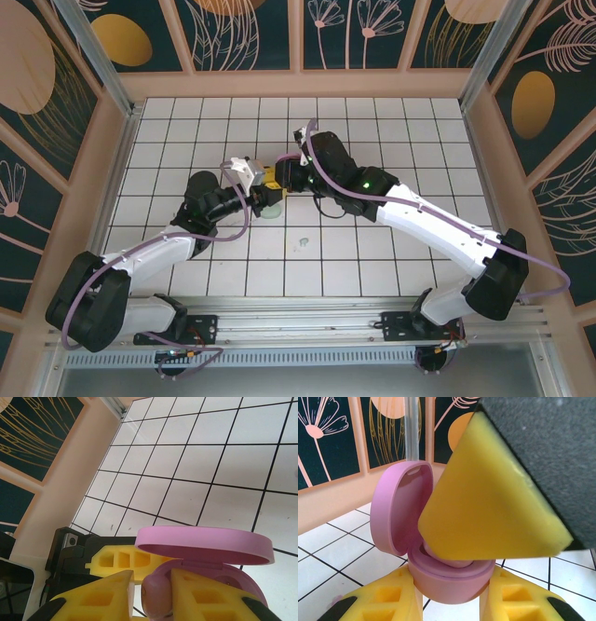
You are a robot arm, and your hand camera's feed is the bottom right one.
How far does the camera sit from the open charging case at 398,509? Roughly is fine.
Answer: 9 centimetres
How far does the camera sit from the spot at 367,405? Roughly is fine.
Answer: 59 centimetres
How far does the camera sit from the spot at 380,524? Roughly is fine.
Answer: 7 centimetres
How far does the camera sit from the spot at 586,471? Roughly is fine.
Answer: 3 centimetres
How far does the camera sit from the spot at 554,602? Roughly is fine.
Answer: 6 centimetres
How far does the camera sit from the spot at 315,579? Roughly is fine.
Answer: 37 centimetres
